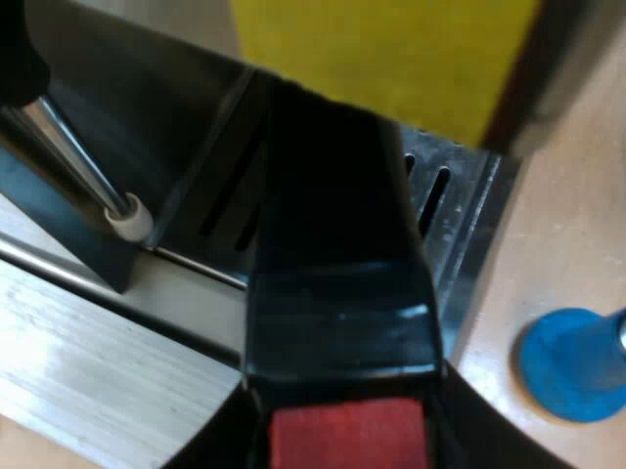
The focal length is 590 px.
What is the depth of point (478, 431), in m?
0.080
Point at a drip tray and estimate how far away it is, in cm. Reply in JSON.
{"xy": [460, 225], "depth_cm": 24.5}
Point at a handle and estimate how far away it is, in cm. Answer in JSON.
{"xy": [333, 264], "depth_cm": 8.3}
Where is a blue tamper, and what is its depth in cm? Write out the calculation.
Position in the image: (575, 362)
Edges: (570, 308), (570, 421)
Span in pixels = 421 − 308 = 113 px
Actual span ≈ 5.2 cm
Depth = focal length × actual span / span in pixels = 590 × 5.2 / 113 = 27.2 cm
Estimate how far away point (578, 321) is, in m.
0.271
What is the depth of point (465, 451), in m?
0.075
